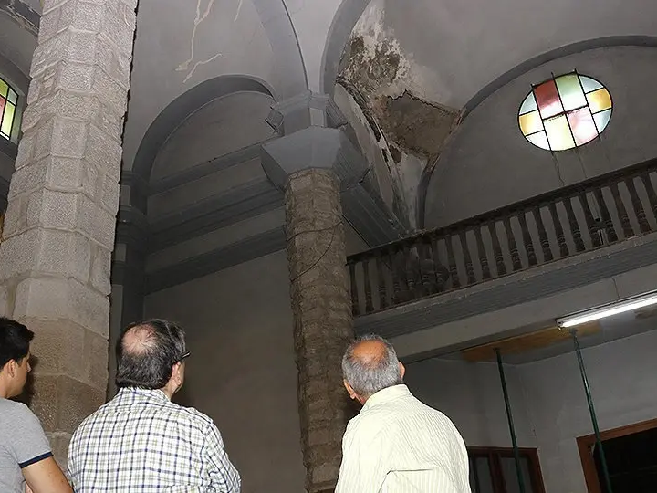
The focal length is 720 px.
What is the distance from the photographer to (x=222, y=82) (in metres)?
10.9

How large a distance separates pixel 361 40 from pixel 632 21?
4.65 metres

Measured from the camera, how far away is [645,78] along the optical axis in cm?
1197

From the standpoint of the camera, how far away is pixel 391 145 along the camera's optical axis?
12.6 metres

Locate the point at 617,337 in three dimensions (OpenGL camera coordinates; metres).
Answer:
(4.44, -1.40, -10.97)

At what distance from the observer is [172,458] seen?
2.12 metres

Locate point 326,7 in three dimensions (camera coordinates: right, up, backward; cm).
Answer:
(-3, 320, -970)

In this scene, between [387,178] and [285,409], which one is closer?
[285,409]

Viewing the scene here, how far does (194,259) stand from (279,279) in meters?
1.55

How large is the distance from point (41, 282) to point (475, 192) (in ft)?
33.0

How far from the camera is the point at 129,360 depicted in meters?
2.33

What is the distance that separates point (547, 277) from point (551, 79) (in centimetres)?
562

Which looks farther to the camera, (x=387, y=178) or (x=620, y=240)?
(x=387, y=178)

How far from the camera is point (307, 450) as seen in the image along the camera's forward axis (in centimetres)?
704

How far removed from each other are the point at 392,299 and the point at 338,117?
8.23 feet

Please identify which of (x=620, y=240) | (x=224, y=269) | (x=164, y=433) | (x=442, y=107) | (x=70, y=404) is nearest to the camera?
(x=164, y=433)

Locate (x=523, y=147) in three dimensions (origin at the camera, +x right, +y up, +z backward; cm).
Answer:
(342, 174, -1257)

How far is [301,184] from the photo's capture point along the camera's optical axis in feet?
28.4

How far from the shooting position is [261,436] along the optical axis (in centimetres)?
930

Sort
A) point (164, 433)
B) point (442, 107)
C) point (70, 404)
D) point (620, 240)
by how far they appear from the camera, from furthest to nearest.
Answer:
point (442, 107) > point (620, 240) > point (70, 404) > point (164, 433)

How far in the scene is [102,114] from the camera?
4.17m

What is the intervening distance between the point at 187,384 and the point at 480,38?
7.36m
